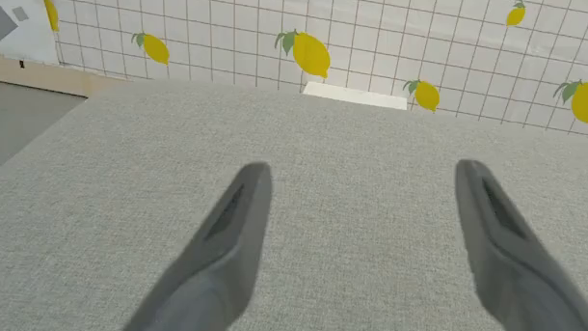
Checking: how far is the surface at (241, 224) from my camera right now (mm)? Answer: 88
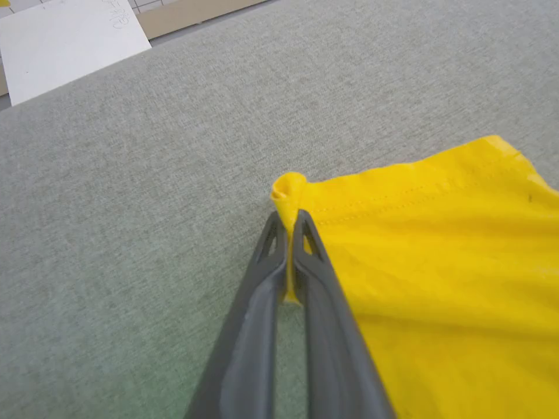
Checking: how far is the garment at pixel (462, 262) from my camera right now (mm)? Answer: 110
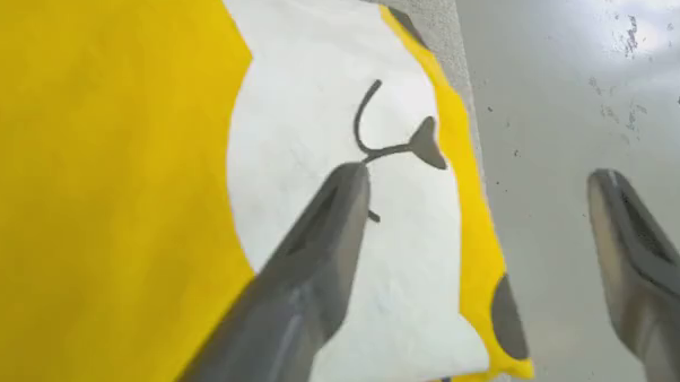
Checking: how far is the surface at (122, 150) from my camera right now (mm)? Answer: 130
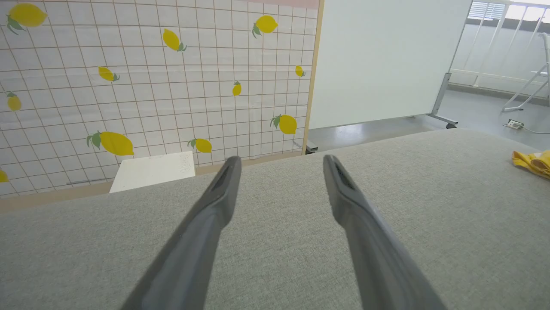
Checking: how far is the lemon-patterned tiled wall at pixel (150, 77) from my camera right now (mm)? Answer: 593
